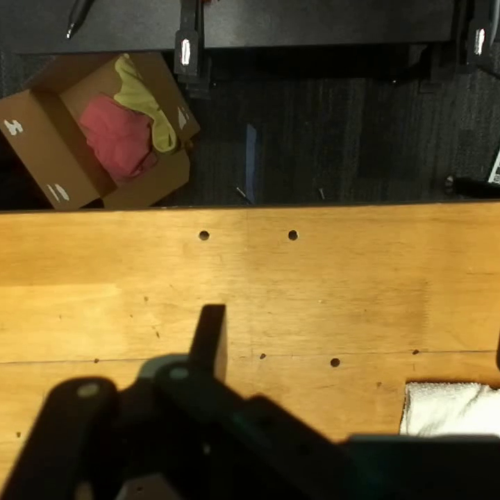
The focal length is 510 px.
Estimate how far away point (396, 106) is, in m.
1.252
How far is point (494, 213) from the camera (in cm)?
45.7
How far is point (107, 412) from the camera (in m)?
0.100
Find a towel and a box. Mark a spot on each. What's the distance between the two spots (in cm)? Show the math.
Towel: at (135, 98), depth ≈ 112.2 cm
Box: at (36, 115), depth ≈ 103.8 cm
Gap across the image ≈ 19.0 cm
Depth gap = 112.2 - 103.8 = 8.4 cm
Total distance = √(gap across the image² + depth gap²) = √(19.0² + 8.4²) = 20.8 cm
